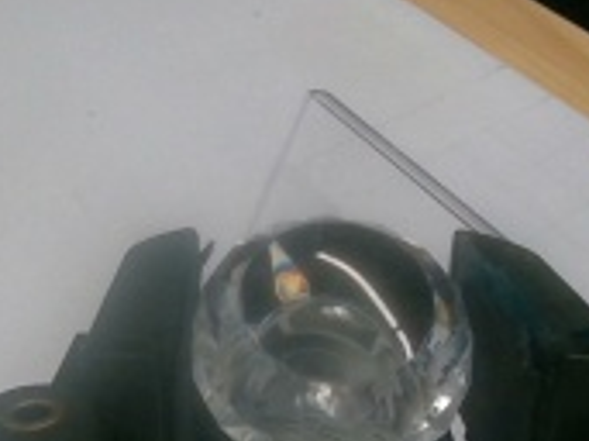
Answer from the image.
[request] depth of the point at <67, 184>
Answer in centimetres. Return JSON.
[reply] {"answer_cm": 31.5}
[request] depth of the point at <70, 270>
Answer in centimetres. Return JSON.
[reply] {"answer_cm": 28.3}
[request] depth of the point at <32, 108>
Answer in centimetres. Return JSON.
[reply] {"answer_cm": 34.8}
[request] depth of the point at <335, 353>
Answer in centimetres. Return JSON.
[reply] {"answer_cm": 9.0}
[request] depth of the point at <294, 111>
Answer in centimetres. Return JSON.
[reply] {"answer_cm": 36.3}
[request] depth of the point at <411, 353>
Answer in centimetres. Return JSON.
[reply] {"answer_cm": 9.0}
